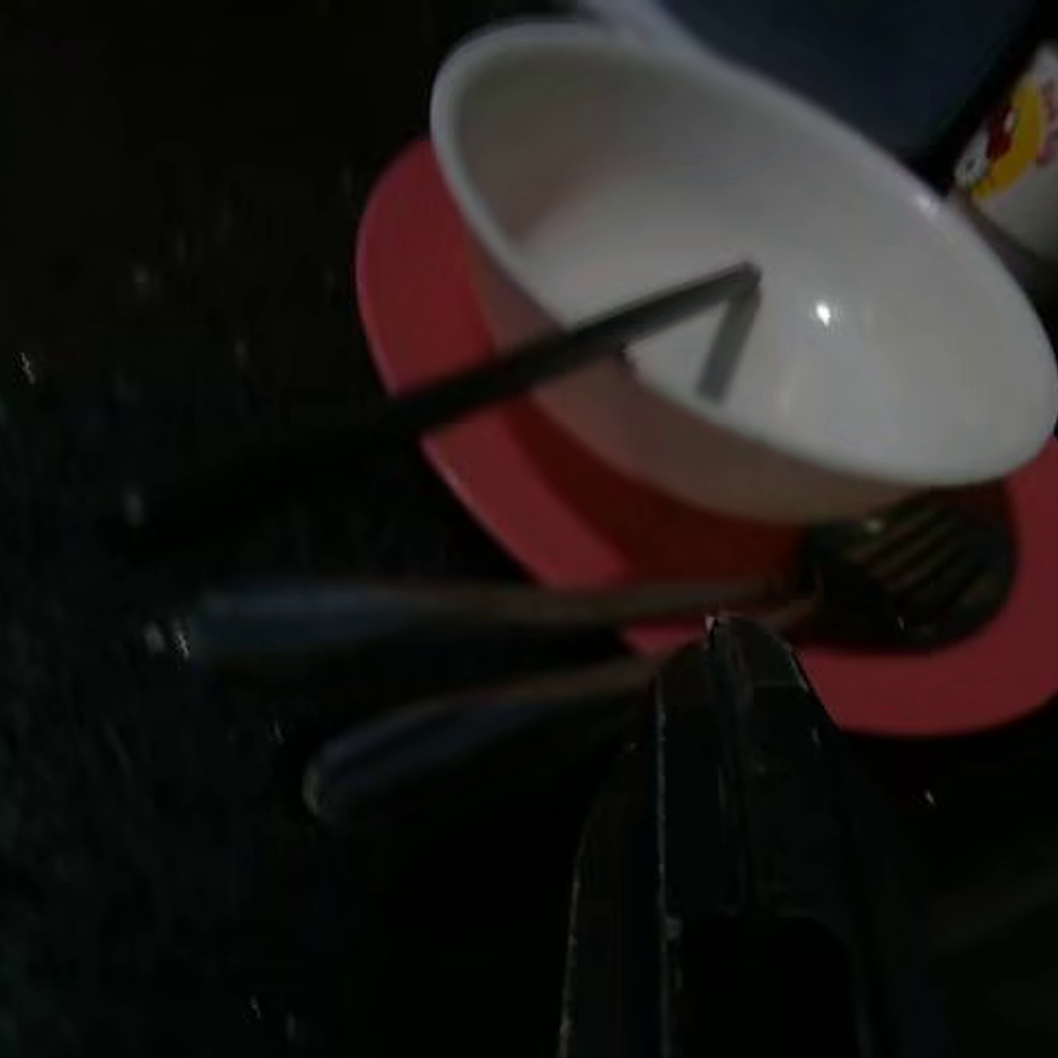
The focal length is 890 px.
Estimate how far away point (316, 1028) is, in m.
0.109
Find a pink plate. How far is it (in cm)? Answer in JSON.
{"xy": [583, 527], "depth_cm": 16.8}
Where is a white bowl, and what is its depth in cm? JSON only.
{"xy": [616, 170], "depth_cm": 23.7}
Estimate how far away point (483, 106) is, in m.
0.195
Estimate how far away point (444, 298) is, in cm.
19.2
